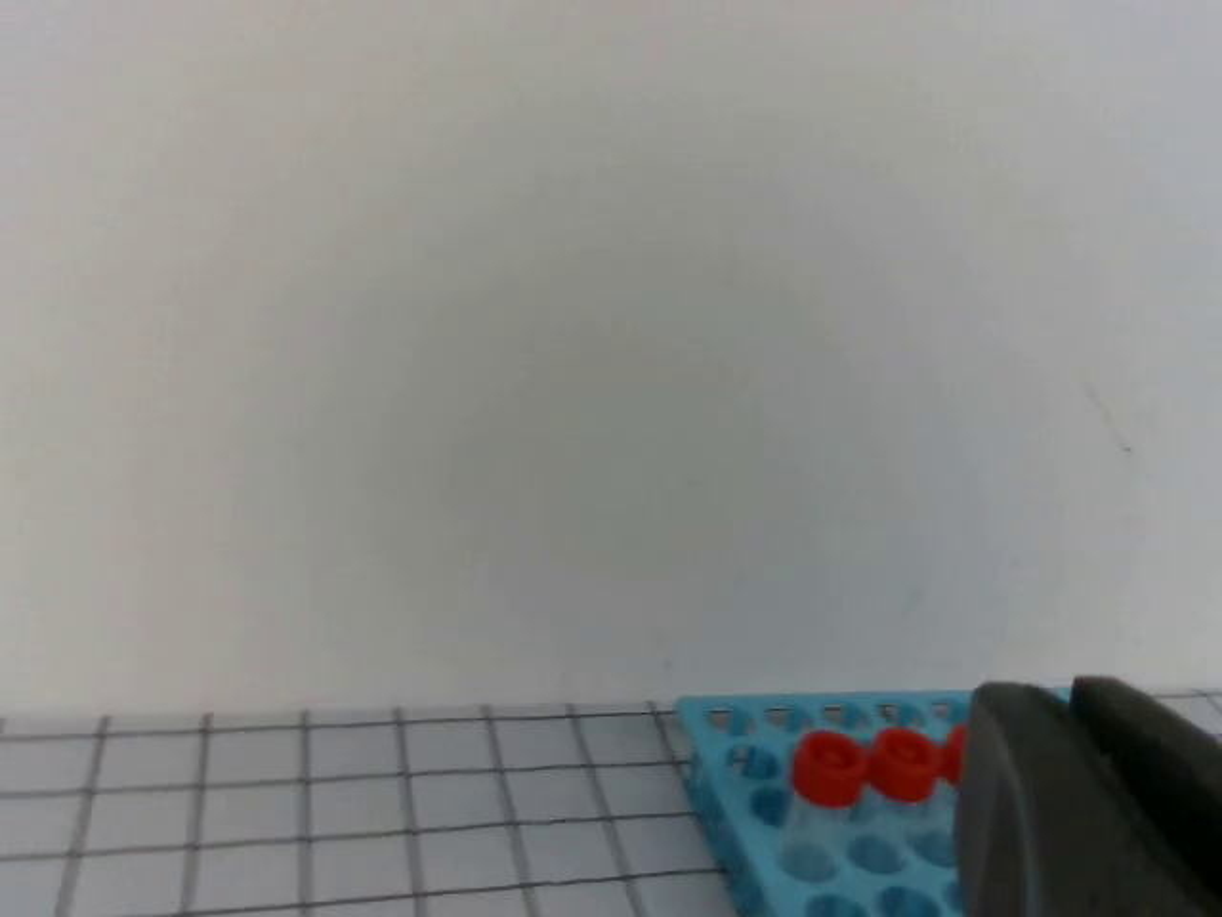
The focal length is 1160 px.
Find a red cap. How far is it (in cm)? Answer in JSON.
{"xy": [829, 763], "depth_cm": 55.3}
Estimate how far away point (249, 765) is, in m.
0.593
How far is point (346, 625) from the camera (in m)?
0.618
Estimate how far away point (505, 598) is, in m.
0.633
